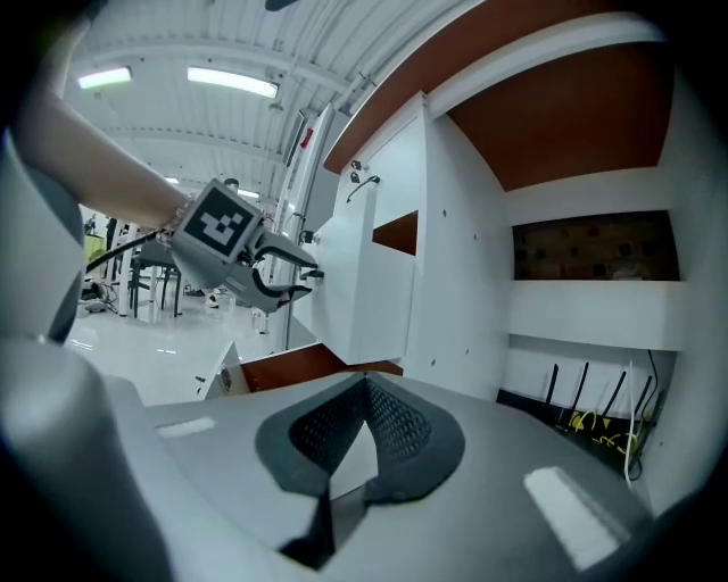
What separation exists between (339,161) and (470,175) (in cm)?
34.9

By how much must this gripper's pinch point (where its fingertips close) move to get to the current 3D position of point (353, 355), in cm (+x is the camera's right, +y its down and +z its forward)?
(-0.5, 0.8, 3.9)

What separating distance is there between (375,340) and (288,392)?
3.88 inches

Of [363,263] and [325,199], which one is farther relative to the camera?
[325,199]

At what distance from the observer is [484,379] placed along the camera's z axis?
293mm

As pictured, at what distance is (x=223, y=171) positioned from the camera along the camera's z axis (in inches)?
103.50

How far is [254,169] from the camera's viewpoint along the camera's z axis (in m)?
2.751

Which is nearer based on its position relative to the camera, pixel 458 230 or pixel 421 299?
pixel 421 299

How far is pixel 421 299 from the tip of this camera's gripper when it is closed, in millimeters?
100

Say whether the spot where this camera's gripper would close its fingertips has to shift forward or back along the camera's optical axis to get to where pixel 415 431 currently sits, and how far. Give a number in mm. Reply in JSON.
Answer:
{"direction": "back", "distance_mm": 48}

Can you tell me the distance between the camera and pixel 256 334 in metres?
1.000

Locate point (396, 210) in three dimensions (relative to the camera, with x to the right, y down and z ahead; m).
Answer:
(0.040, -0.105, 0.225)

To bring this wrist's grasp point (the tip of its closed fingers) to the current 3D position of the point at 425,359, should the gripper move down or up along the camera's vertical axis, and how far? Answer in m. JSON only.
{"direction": "down", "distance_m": 0.029}

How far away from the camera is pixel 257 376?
322 millimetres

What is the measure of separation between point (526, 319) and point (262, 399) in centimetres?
54.1

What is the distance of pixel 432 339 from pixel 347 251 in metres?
0.135

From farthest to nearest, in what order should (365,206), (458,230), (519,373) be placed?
(519,373), (458,230), (365,206)

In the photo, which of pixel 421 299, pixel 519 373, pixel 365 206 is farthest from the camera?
pixel 519 373

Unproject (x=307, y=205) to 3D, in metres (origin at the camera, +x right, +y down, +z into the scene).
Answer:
(-0.275, -0.375, 0.728)

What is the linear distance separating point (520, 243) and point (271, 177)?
14.026 feet

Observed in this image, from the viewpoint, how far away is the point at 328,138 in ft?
2.505

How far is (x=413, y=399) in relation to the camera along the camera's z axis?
0.071 m

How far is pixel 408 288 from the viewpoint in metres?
0.181

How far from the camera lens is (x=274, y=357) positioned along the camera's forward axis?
0.347 meters

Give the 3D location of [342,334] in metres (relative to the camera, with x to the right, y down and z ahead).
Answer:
(-0.023, 0.046, 0.158)

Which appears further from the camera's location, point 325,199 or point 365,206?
point 325,199
